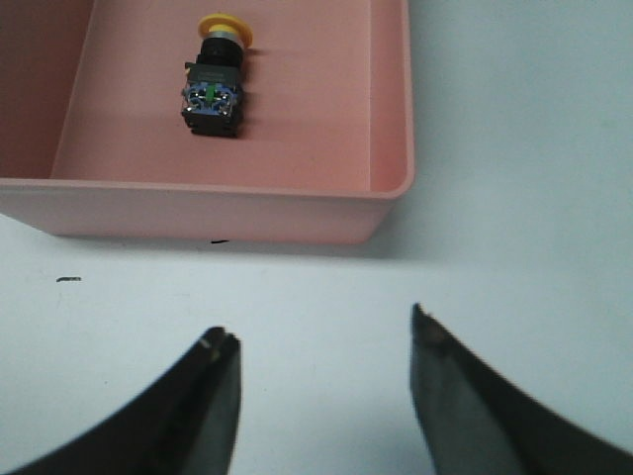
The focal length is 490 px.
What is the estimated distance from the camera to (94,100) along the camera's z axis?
1.173 feet

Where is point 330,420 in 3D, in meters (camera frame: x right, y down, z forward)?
(0.010, 0.114, 0.288)

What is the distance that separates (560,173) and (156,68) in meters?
0.30

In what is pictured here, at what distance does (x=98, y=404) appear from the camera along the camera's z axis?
29.1 centimetres

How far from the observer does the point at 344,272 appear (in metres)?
0.32

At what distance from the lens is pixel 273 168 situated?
0.34 metres

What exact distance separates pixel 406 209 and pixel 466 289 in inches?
2.57

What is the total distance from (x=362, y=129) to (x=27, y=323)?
0.25 meters

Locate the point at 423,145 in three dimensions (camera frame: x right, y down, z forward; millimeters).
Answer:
(79, -57, 351)

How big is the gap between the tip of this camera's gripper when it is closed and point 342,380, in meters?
0.19

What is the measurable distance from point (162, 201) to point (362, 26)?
0.23m

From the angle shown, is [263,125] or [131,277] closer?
[131,277]

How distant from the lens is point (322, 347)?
0.30 m

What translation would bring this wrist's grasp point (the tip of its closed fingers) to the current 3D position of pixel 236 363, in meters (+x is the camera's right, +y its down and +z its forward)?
(-0.021, 0.000, -0.003)

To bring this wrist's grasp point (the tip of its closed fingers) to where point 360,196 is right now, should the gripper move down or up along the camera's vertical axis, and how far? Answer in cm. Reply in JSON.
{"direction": "up", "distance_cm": 4.5}

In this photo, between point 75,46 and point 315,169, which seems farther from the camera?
point 75,46

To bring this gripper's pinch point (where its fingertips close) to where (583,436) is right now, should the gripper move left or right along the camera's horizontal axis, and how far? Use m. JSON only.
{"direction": "right", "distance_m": 0.034}

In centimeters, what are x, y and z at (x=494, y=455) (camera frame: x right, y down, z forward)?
(2.4, 3.1, 6.6)

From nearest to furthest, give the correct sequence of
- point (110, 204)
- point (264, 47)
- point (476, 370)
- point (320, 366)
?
point (476, 370) → point (110, 204) → point (320, 366) → point (264, 47)

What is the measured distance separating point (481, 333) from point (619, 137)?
182 mm

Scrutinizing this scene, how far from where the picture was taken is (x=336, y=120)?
35.3 cm

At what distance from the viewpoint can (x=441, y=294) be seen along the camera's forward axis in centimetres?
31.3

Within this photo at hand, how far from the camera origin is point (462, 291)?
314 mm

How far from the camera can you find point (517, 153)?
0.35 meters

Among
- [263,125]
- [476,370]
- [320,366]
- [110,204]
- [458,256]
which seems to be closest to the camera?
[476,370]

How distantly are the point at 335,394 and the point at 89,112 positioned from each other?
260 mm

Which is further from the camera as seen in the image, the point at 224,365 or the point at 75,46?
the point at 75,46
